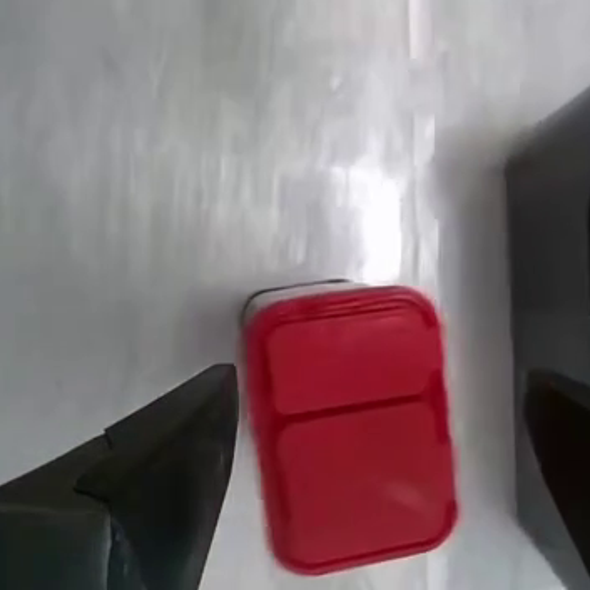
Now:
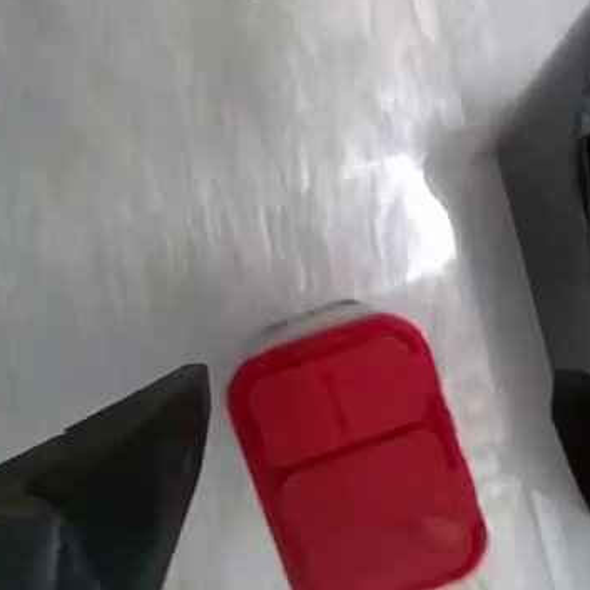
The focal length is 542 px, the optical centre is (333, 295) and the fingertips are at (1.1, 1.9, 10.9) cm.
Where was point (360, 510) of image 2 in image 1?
[349, 469]
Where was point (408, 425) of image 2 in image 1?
[409, 396]
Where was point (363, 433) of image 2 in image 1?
[367, 396]
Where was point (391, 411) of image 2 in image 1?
[396, 380]
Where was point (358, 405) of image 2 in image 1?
[367, 368]
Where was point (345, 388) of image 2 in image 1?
[359, 350]
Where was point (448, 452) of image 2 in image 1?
[439, 427]
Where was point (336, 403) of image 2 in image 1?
[348, 363]
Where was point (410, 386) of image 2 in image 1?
[417, 359]
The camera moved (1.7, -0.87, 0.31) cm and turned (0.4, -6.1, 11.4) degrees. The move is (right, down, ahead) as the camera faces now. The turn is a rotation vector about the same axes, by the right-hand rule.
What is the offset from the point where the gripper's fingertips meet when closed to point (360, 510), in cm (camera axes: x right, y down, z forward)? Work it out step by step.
Match in image 1: (349, 469)
Lens distortion: small
With the camera's turn undone = (349, 469) rotated by (-0.4, 6.1, -11.4) degrees = (442, 463)
Shift in x = 442 − 360 = 82 px
Pixels from centre = 442 − 333 = 109 px
Depth = (focal length × move right − pixels from centre × move ahead) / shift = (542 × 1.7 − 109 × 0.31) / 82 = (921.4 − 33.79) / 82 = 887.61 / 82 = 10.8 cm
Right of the camera = (x − centre x) × depth / focal length = (360 − 333) × 10.8 / 542 = 0.5 cm
Down from the camera = (y − centre y) × depth / focal length = (510 − 295) × 10.8 / 542 = 4.3 cm
From the fingertips = (right, down, depth) − fingertips = (0.5, 4.3, 10.8) − (1.1, 1.9, 10.9) = (-0.6, 2.4, -0.1) cm
Between the fingers? no
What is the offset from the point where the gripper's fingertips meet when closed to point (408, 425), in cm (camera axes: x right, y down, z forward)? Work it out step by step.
Match in image 1: (409, 396)
Lens distortion: small
With the camera's turn undone = (409, 396) rotated by (-0.4, 6.1, -11.4) degrees = (488, 379)
Shift in x = 488 − 408 = 80 px
Pixels from centre = 488 − 333 = 155 px
Depth = (focal length × move right − pixels from centre × move ahead) / shift = (542 × 1.7 − 155 × 0.31) / 80 = (921.4 − 48.05) / 80 = 873.35 / 80 = 10.9 cm
Right of the camera = (x − centre x) × depth / focal length = (408 − 333) × 10.9 / 542 = 1.5 cm
Down from the camera = (y − centre y) × depth / focal length = (425 − 295) × 10.9 / 542 = 2.6 cm
From the fingertips = (right, down, depth) − fingertips = (1.5, 2.6, 10.9) − (1.1, 1.9, 10.9) = (0.4, 0.7, 0.0) cm
Between the fingers? yes
